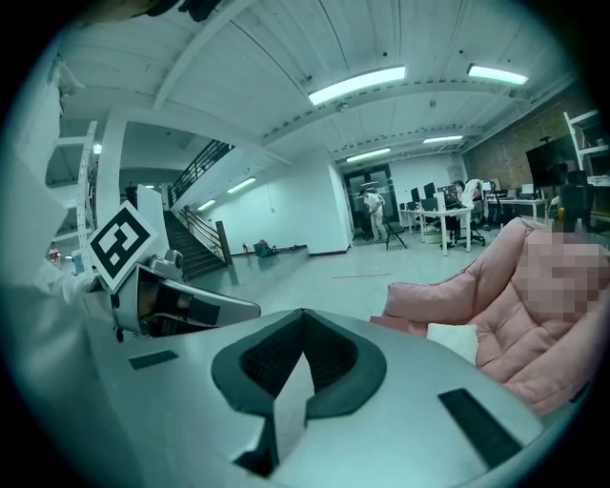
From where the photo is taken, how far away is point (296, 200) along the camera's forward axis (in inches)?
144.45

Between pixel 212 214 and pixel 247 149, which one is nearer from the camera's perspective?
pixel 247 149

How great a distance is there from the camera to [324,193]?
3385 millimetres

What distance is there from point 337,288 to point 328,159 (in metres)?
3.100

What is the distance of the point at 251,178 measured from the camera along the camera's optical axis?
3.771 metres

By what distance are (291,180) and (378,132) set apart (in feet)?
8.314

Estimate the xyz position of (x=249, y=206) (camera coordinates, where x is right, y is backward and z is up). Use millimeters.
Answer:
(-1740, -4273, 1125)

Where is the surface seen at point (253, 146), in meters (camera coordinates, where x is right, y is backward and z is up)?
(-1.007, -2.413, 1.870)

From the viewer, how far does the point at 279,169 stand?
367.3cm

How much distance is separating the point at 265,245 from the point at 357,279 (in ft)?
8.967

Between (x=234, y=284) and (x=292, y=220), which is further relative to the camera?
(x=292, y=220)

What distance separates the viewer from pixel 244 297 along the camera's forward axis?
194.3 centimetres

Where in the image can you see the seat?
(496,275)

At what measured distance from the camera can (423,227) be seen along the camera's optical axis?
2682 mm

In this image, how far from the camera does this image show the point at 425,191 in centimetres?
229.5

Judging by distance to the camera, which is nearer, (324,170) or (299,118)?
(299,118)

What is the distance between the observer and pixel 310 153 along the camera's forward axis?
330.7cm

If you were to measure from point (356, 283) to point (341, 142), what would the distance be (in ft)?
10.985
